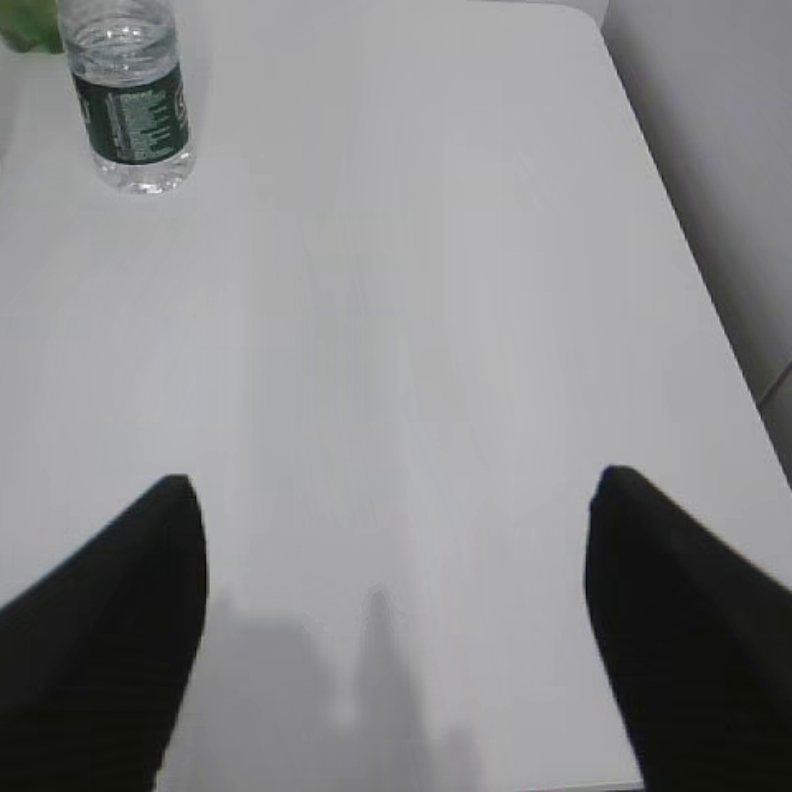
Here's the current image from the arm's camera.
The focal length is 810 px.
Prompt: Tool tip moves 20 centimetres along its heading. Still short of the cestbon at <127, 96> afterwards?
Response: yes

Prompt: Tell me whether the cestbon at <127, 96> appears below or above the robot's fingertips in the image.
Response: above

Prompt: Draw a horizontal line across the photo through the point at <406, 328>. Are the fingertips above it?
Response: no

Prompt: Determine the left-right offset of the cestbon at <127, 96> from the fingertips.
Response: 0.134 metres to the left

